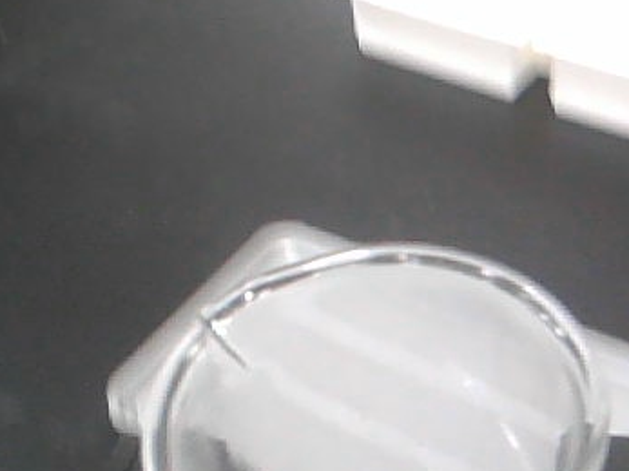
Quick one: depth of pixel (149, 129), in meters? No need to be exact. 0.59 meters.
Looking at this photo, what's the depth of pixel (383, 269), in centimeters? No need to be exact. 12 centimeters.
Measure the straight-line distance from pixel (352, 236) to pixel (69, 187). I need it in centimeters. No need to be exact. 17 centimeters.
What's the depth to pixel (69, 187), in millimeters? 543 millimeters.
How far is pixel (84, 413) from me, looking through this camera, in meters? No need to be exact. 0.40 meters.
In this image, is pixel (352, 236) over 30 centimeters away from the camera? Yes.
